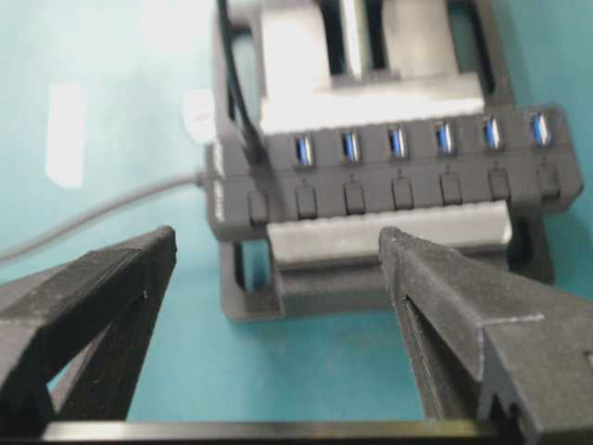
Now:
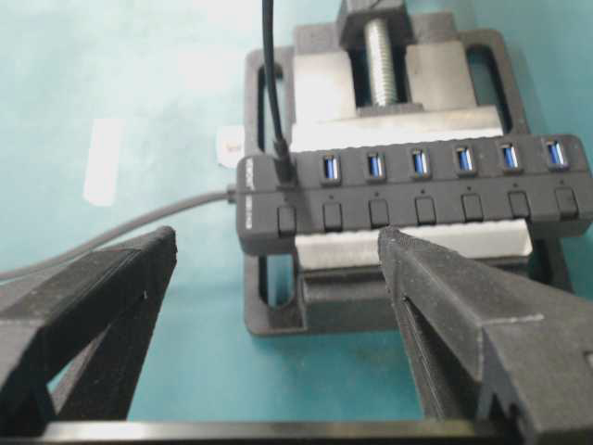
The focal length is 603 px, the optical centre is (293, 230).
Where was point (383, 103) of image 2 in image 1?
[358, 69]
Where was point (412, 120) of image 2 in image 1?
[389, 90]
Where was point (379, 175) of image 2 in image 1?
[354, 156]
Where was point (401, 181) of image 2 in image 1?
[377, 162]
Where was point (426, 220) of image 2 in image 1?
[403, 204]
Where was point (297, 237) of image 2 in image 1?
[270, 226]
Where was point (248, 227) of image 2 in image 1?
[219, 216]
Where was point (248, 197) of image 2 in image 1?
[218, 183]
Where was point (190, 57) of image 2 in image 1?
[152, 17]
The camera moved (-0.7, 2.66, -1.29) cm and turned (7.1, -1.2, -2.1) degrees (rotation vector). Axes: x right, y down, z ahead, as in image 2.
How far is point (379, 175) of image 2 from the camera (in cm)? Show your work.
In image 1: (354, 156)
Lens distortion: small
With the camera's turn undone = (354, 156) rotated by (-7.1, 1.2, 2.1) degrees = (368, 233)
Shift in y = 233 − 175 = 58 px
Pixels from centre = 233 − 230 = 3 px
Depth = (focal length × move down − pixels from centre × move ahead) ÷ shift = (603 × 2.66 − 3 × (-1.29)) ÷ 58 = (1603.98 − (-3.87)) ÷ 58 = 1607.85 ÷ 58 = 27.7 cm
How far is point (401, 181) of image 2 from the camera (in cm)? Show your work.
In image 1: (377, 162)
Lens distortion: small
With the camera's turn undone = (377, 162) rotated by (-7.1, 1.2, 2.1) degrees = (390, 240)
Shift in y = 240 − 181 = 59 px
Pixels from centre = 240 − 230 = 10 px
Depth = (focal length × move down − pixels from centre × move ahead) ÷ shift = (603 × 2.66 − 10 × (-1.29)) ÷ 59 = (1603.98 − (-12.9)) ÷ 59 = 1616.88 ÷ 59 = 27.4 cm
